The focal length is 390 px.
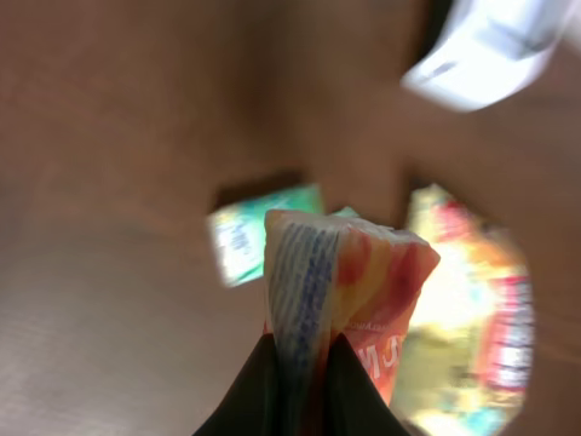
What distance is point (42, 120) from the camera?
24.5cm

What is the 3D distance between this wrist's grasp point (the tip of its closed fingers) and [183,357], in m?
0.205

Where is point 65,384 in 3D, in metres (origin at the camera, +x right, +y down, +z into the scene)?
(-0.143, 0.106, 0.250)

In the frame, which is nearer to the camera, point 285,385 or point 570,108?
point 285,385

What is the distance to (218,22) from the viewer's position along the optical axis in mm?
282

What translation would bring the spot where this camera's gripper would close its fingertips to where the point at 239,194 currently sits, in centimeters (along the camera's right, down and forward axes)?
(-3.8, -5.1, 19.3)

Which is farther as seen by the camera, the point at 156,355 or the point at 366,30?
the point at 366,30

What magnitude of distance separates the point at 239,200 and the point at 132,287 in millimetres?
94

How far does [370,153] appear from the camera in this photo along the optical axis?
1.072 feet

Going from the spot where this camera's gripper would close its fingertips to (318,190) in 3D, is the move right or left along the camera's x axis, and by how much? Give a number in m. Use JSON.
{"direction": "right", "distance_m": 0.022}

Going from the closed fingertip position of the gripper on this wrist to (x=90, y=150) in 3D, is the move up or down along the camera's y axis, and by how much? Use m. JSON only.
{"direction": "up", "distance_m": 0.077}

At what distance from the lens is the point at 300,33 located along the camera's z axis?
0.999ft

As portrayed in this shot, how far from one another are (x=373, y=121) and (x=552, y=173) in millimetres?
221

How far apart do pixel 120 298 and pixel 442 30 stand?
331mm

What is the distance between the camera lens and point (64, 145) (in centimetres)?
24.9

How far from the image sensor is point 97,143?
0.255 metres

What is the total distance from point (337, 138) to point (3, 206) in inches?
9.14

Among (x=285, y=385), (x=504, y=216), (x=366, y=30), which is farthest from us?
(x=504, y=216)

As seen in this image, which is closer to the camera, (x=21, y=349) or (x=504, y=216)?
(x=21, y=349)

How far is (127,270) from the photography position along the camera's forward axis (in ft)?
0.859

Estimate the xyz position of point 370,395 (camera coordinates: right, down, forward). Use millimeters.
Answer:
(13, 29, 64)

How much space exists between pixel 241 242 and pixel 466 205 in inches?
8.72

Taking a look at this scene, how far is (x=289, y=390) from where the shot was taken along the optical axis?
0.076 metres

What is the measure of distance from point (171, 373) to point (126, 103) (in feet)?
0.610

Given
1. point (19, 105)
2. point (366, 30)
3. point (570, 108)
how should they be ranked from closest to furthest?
point (19, 105)
point (366, 30)
point (570, 108)

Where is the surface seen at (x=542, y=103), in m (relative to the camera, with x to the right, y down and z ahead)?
(0.261, -0.118, 0.399)

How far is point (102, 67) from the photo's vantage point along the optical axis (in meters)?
0.257
